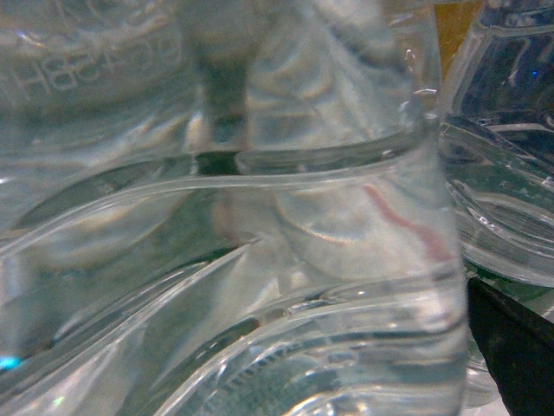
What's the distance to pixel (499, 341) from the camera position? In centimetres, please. 8.6 cm
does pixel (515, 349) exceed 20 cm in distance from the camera no
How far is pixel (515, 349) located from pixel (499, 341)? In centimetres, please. 0.5 cm
